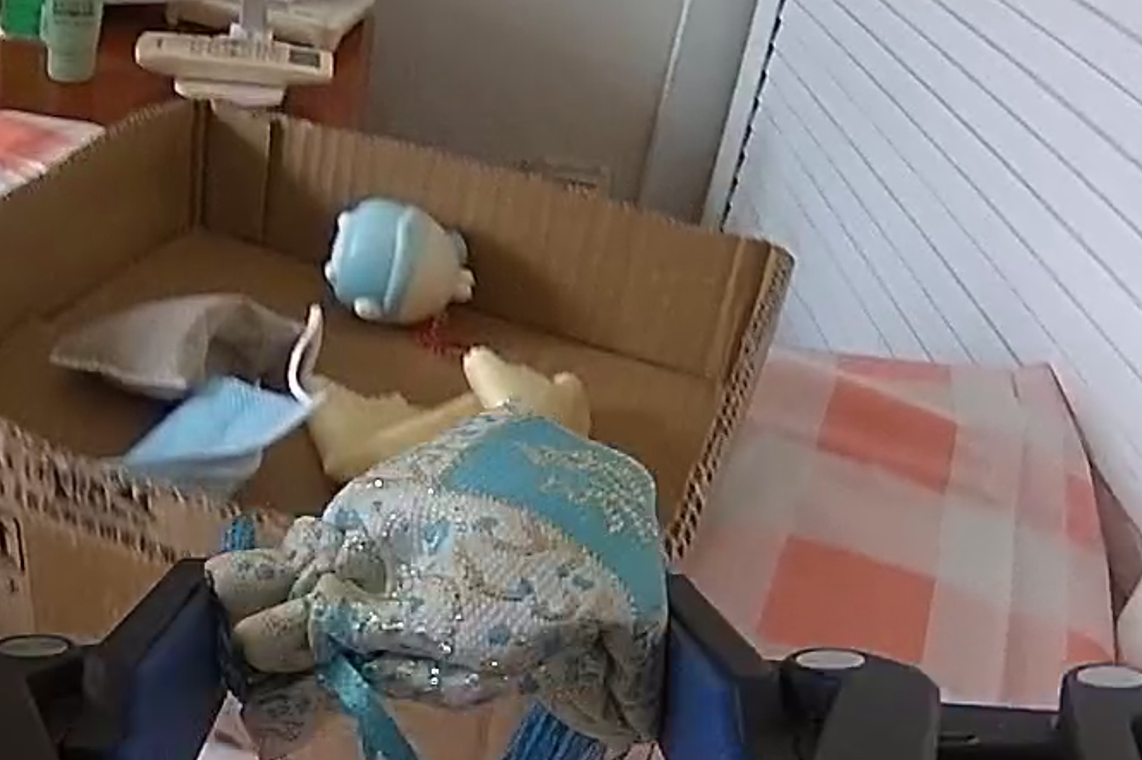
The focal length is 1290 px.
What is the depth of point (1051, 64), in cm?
59.5
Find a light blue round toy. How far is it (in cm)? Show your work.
Location: (398, 263)
Edge pixels: (327, 260), (466, 260)
Apparent size = 466 - 327 = 139 px
True size ≈ 5.3 cm
Distance = focal length · true size / apparent size = 1290 · 5.3 / 139 = 49.2 cm
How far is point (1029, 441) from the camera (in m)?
0.503
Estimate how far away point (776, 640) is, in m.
0.384
